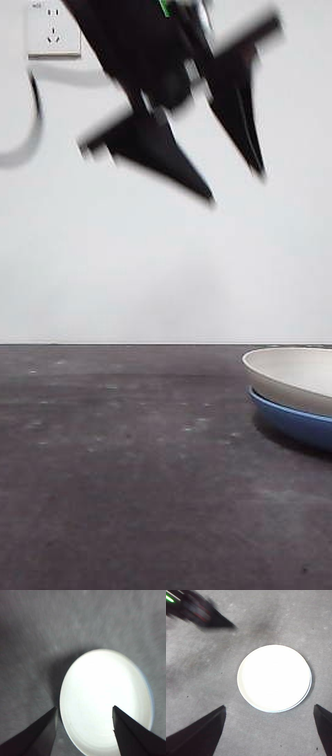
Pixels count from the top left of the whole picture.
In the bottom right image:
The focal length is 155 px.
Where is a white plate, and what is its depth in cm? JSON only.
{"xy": [274, 677], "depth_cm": 46.0}
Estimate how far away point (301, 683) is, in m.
0.433
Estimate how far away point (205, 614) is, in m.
0.309
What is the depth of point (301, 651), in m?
0.500
